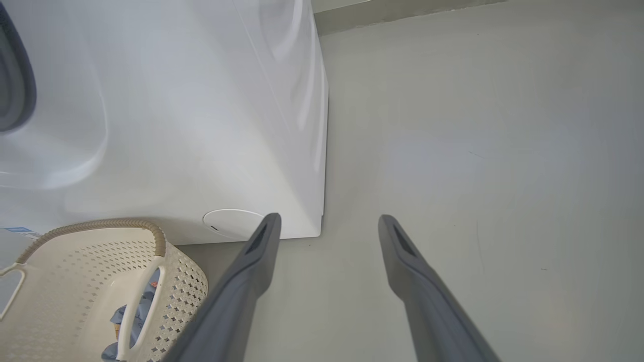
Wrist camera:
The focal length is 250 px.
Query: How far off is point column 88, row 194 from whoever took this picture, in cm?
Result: The depth is 29.6 centimeters.
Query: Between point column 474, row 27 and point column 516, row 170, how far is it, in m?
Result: 0.441 meters
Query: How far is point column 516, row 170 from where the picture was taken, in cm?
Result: Approximately 38.2 centimeters.
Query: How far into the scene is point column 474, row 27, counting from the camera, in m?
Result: That's 0.607 meters.
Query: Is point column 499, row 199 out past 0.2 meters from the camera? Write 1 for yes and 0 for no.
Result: 1
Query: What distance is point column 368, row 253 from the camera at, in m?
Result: Estimated at 0.367 meters.
